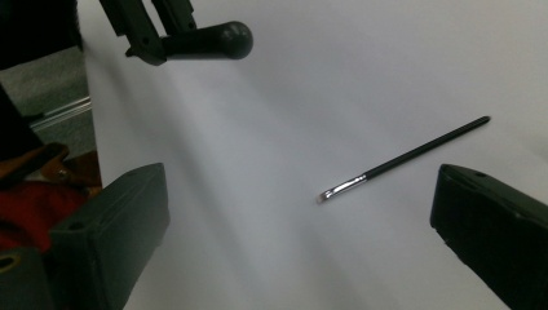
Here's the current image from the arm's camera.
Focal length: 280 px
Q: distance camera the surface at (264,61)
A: Approx. 11.0 inches
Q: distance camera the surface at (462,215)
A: Approx. 3.1 inches
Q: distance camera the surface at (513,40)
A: Approx. 10.3 inches
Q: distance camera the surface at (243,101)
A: Approx. 9.9 inches
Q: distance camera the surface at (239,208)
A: Approx. 7.7 inches
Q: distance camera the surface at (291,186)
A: Approx. 7.9 inches
